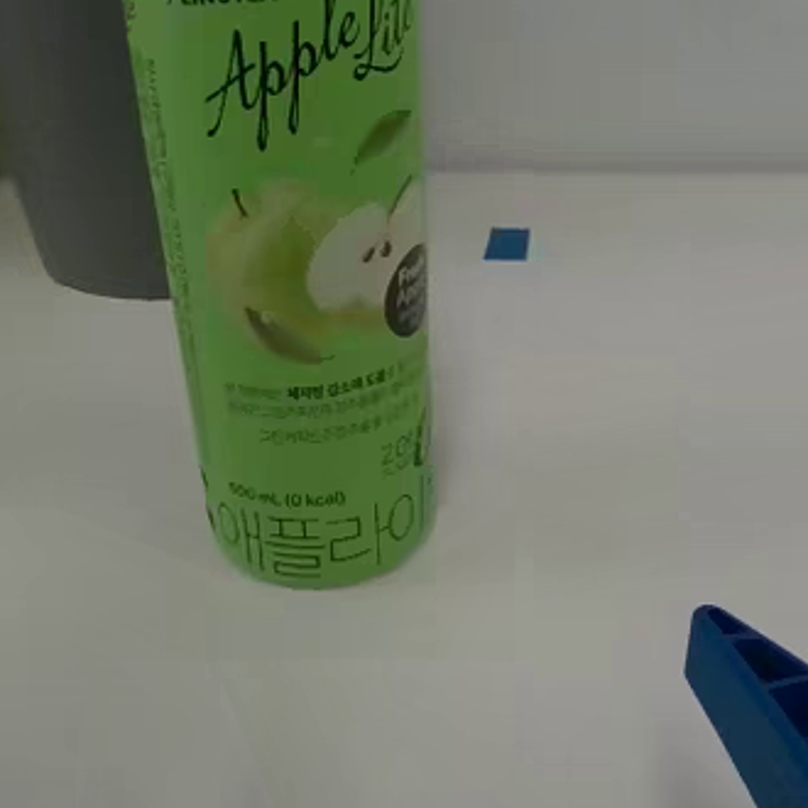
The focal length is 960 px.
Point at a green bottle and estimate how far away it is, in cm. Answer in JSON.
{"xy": [282, 145], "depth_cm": 19.1}
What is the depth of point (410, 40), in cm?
19.6
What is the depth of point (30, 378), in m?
0.36
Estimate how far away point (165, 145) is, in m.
0.20
